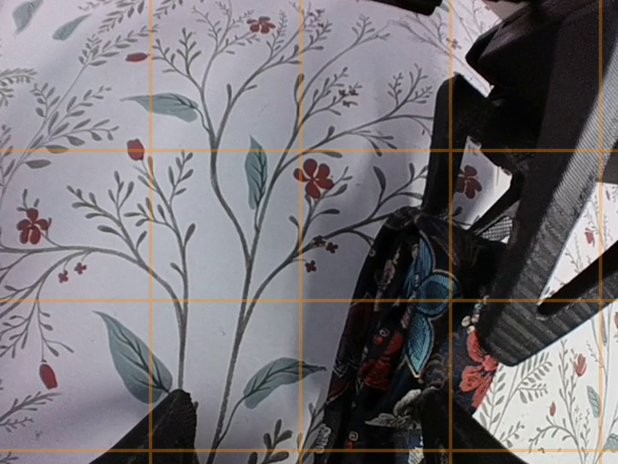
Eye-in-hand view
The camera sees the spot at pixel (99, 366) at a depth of 93 mm.
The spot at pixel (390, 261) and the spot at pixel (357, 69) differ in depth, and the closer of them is the spot at pixel (390, 261).
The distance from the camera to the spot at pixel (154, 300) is 105 mm.
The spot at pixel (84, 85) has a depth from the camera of 123 mm.
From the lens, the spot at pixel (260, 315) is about 112 mm away.
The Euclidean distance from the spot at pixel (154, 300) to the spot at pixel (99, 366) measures 28 mm.
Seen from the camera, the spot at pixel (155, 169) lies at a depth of 120 mm.
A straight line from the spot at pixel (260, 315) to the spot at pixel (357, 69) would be 126 mm long.
